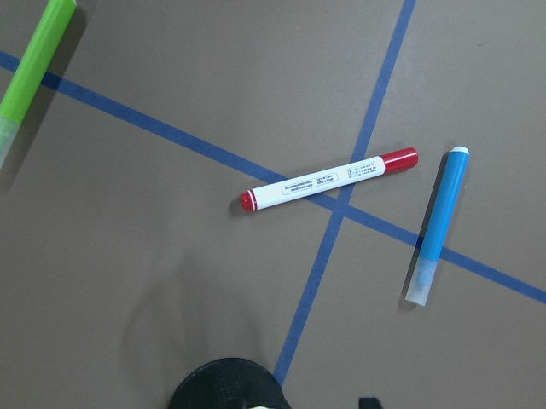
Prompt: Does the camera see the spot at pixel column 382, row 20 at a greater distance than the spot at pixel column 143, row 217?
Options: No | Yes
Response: Yes

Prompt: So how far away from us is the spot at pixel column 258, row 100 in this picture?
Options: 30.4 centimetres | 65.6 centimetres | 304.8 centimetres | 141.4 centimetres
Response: 30.4 centimetres

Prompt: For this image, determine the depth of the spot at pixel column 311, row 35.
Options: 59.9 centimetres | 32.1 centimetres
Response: 32.1 centimetres

